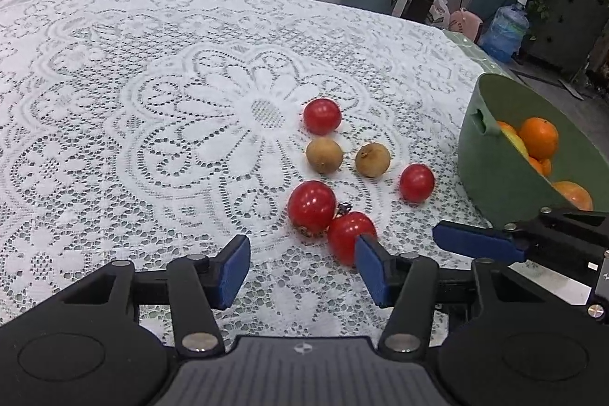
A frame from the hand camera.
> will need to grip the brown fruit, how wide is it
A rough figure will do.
3 centimetres
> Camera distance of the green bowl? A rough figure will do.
24 centimetres
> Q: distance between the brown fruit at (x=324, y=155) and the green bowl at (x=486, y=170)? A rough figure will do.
13 centimetres
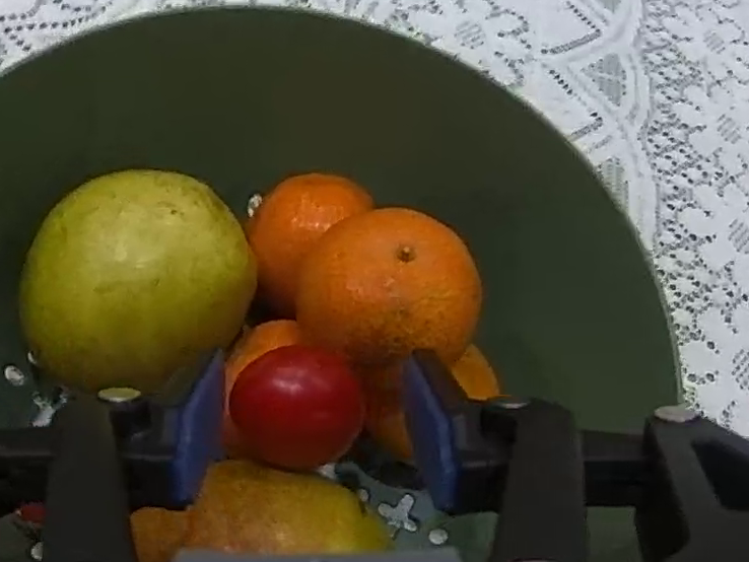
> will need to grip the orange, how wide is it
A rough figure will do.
5 centimetres
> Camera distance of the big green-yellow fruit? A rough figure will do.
19 centimetres
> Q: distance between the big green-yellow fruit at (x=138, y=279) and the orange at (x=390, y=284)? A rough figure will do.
6 centimetres
